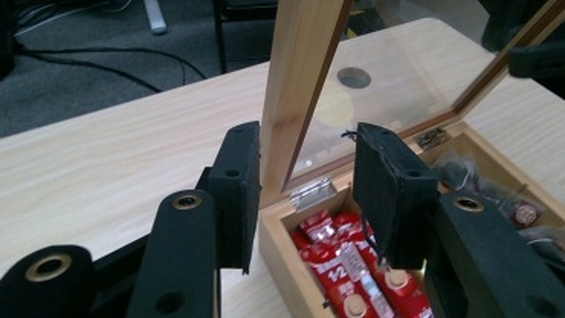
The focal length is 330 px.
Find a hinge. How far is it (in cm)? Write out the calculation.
Location: (318, 191)
Edge pixels: (293, 203), (330, 185)
Span in pixels = √((330 - 293)² + (203 - 185)²) = 41 px
Actual span ≈ 3.5 cm
Distance = focal length · actual span / span in pixels = 330 · 3.5 / 41 = 28.2 cm
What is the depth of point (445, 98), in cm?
28.8
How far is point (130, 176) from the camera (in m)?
0.359
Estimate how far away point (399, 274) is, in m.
0.231
